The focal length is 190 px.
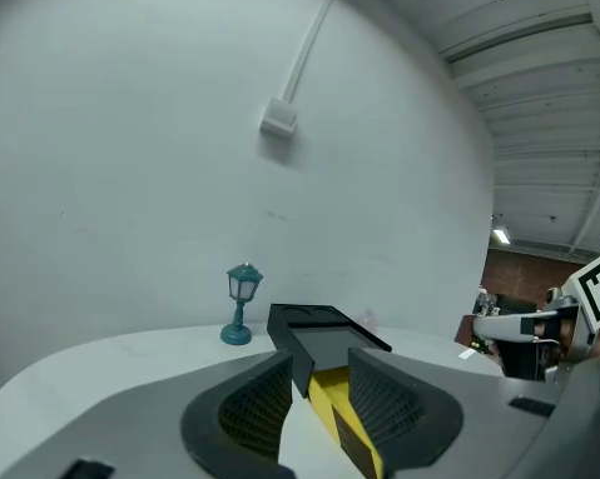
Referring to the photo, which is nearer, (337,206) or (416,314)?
(337,206)

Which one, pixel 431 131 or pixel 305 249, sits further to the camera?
pixel 431 131

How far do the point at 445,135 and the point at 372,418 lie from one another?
1.333 meters

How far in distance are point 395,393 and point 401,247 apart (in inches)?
31.10

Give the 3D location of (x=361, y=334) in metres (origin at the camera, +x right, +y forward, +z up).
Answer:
(0.154, 0.426, -0.243)

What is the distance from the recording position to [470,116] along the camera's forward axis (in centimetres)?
102.1

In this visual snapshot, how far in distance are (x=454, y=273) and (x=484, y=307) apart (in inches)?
111.58

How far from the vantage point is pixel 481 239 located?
1.185 m

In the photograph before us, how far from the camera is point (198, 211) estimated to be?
452 mm

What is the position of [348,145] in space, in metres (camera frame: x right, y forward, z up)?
(0.162, 0.604, 0.327)

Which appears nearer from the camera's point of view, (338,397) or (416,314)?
(338,397)

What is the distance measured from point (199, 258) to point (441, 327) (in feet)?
4.769

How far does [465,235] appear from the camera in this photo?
102.1 centimetres

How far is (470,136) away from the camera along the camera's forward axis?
3.315 feet

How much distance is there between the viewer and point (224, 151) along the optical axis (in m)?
0.464

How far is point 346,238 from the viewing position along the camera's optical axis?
628 millimetres

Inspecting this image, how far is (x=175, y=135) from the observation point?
1.353 ft

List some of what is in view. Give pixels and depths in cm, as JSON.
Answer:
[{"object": "yellow tray", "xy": [332, 387], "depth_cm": 29.0}]
